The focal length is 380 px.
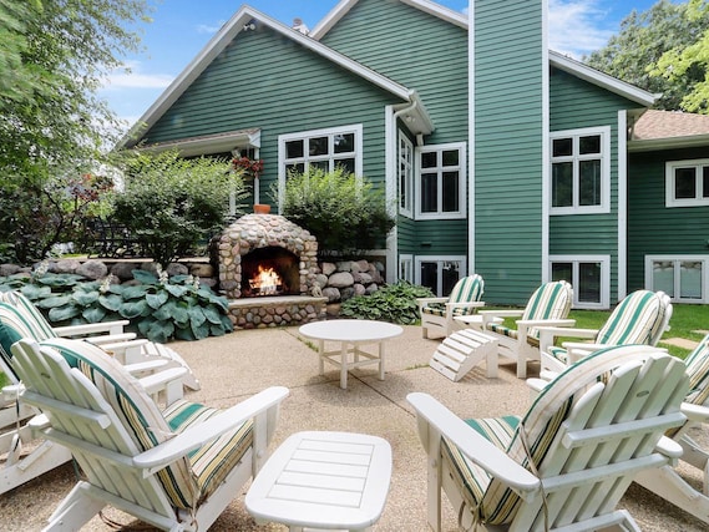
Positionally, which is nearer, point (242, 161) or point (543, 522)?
point (543, 522)

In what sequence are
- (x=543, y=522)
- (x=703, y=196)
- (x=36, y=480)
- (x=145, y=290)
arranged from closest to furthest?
1. (x=543, y=522)
2. (x=36, y=480)
3. (x=145, y=290)
4. (x=703, y=196)

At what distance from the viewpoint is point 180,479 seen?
1381 millimetres

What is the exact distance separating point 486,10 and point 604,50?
2043cm

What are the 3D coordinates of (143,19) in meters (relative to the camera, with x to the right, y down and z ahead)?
(-4.73, -5.56, 8.76)

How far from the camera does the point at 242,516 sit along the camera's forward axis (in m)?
1.87

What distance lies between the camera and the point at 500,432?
1.79 m

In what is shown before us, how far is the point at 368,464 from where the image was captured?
1.53 m

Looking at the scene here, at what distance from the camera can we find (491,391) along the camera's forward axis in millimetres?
3504

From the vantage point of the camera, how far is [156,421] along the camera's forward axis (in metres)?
1.34

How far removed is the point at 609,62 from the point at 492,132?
2074 centimetres

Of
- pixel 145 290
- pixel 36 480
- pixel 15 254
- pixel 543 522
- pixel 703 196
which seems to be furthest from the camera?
pixel 703 196

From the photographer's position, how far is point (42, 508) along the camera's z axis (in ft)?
6.34

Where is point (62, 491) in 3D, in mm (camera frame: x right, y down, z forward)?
(-1532, 1188, 2069)

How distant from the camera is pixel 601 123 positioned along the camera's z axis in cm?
803

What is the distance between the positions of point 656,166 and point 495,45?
4926 mm

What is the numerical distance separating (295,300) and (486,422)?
198 inches

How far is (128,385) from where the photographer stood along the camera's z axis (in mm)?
1286

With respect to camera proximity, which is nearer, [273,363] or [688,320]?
[273,363]

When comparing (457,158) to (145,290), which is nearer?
(145,290)

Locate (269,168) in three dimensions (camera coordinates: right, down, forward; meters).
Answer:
(-2.05, -2.37, 9.34)

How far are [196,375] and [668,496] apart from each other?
3.84 m

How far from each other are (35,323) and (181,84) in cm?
960
